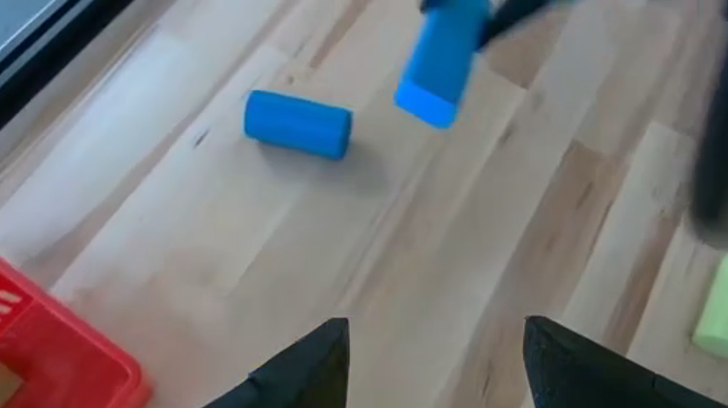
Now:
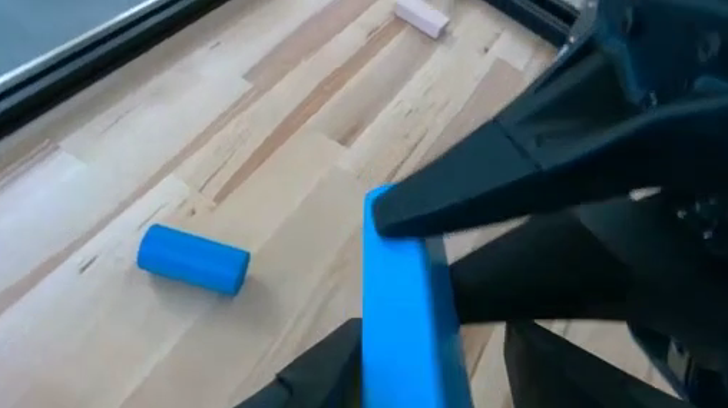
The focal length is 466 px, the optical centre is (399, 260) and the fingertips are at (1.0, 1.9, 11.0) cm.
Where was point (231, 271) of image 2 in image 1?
[334, 131]
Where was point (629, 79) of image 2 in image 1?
out of view
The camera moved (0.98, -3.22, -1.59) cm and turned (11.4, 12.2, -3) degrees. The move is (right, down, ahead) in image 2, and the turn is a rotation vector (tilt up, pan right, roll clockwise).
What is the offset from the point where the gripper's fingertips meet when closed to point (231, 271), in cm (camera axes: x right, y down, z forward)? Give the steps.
In image 1: (334, 131)
Lens distortion: small
Corrected for the turn = (334, 131) rotated by (-11.4, -12.2, 3) degrees = (237, 217)
Shift in y = 217 - 271 = -54 px
Pixels from centre = 217 - 260 = -43 px
Depth = (focal length * move down - pixels from centre * move ahead) / shift = (466 * (-3.22) - (-43) * (-1.59)) / (-54) = (-1500.52 - 68.37) / (-54) = -1568.89 / (-54) = 29.1 cm
Right of the camera = (x - centre x) * depth / focal length = (231 - 399) * 29.1 / 466 = -10.5 cm
Down from the camera = (y - centre y) * depth / focal length = (271 - 260) * 29.1 / 466 = 0.7 cm
From the fingertips = (right, down, depth) - fingertips = (-10.5, 0.7, 29.1) - (1.0, 1.9, 11.0) = (-11.5, -1.2, 18.1) cm
Would the fingertips close on that exact spot? no
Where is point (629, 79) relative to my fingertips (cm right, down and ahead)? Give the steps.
In image 1: out of view, so can't triangulate
Depth by eye ~ 10.4 cm
Right of the camera = (x - centre x) * depth / focal length = (629 - 399) * 10.4 / 466 = 5.1 cm
Down from the camera = (y - centre y) * depth / focal length = (79 - 260) * 10.4 / 466 = -4.0 cm
From the fingertips = (right, down, depth) - fingertips = (5.1, -4.0, 10.4) - (1.0, 1.9, 11.0) = (4.1, -5.9, -0.6) cm
Would the fingertips close on that exact spot? no
